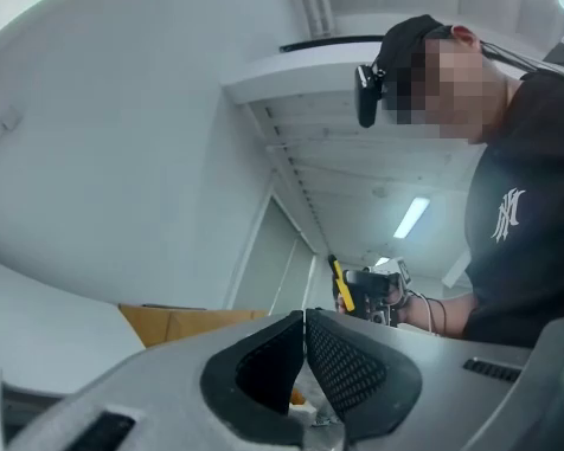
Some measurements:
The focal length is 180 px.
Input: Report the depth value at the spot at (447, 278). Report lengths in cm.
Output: Approx. 350.3 cm
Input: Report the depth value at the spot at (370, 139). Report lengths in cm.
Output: Approx. 149.6 cm
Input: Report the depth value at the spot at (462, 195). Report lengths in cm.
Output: Approx. 152.6 cm
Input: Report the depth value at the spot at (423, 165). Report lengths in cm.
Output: Approx. 146.9 cm
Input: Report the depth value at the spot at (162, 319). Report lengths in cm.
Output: Approx. 97.7 cm
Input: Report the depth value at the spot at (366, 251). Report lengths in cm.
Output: Approx. 394.0 cm
